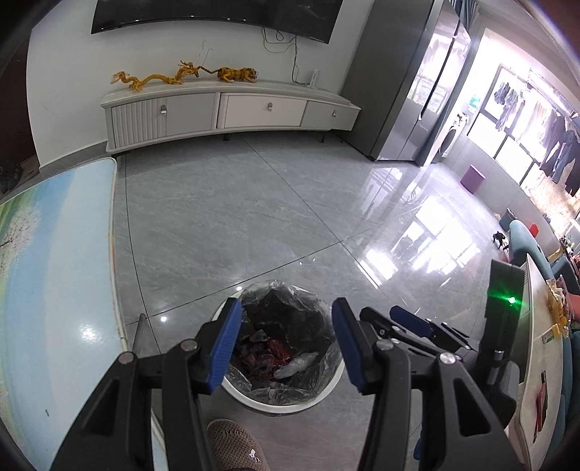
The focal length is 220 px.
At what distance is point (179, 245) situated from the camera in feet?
2.405

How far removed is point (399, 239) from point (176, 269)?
3.510 feet

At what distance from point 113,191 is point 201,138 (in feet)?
4.146

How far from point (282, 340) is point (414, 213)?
133.1cm

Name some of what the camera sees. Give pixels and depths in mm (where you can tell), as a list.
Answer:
- white TV cabinet (225,112): 1059 mm
- brown slipper (236,446)
- white round trash bin (254,397): 282 mm

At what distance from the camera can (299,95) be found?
1.205 meters

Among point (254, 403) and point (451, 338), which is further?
point (254, 403)

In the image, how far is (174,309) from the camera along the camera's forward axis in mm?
584

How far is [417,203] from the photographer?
1472mm

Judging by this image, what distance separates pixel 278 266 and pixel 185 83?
109.3 centimetres

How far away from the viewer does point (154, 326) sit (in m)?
0.531

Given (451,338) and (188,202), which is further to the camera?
(188,202)

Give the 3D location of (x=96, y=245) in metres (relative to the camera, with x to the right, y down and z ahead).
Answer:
(-0.202, 0.001, 0.172)

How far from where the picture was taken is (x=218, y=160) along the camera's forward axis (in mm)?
1142

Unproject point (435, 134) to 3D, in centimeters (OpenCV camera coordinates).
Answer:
(161.2, -118.9, 179.4)

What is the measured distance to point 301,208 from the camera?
1039mm

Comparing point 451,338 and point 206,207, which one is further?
point 206,207

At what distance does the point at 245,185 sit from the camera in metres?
1.050
